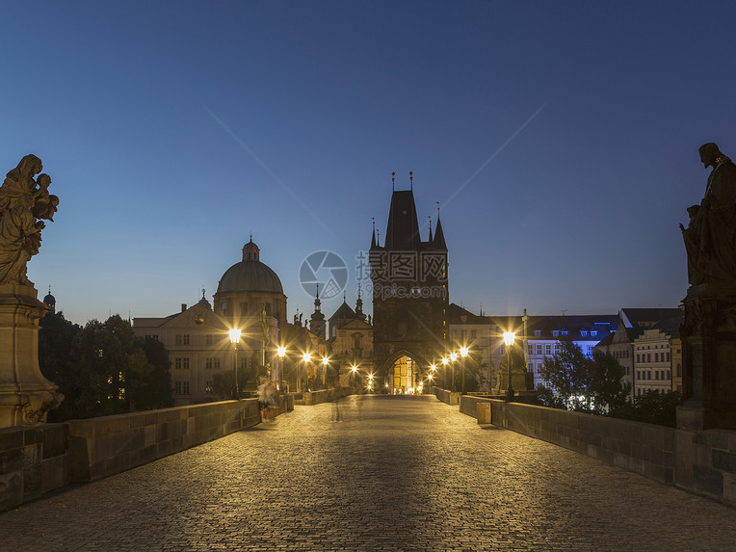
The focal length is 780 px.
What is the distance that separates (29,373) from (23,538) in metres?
3.64

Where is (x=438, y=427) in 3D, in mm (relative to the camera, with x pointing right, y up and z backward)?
(2012, -4297, -22204)

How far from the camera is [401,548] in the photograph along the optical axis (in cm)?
658

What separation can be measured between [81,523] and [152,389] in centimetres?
7479

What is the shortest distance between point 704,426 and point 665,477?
3.43ft

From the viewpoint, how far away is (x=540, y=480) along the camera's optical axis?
1075 cm

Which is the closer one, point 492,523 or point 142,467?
point 492,523

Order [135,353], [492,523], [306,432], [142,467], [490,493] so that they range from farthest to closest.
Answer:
[135,353] > [306,432] > [142,467] > [490,493] > [492,523]

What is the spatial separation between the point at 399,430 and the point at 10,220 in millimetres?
12894

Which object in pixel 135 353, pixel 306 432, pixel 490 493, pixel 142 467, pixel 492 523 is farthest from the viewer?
pixel 135 353

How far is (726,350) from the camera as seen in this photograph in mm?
9655

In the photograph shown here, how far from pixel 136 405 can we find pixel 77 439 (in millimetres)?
70798

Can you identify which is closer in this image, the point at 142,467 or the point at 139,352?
the point at 142,467

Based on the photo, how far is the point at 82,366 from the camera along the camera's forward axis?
68311 millimetres

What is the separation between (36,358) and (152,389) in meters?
71.9

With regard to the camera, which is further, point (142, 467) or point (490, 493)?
point (142, 467)

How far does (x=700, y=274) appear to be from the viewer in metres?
9.88

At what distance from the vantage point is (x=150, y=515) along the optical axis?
809 centimetres

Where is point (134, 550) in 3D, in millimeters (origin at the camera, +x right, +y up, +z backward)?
(-1944, -2286, -6526)

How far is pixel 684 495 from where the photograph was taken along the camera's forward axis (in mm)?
9113

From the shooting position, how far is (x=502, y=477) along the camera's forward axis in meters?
11.1

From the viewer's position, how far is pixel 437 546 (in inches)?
262

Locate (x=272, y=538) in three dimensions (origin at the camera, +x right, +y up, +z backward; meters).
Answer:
(-0.85, -2.34, -6.96)
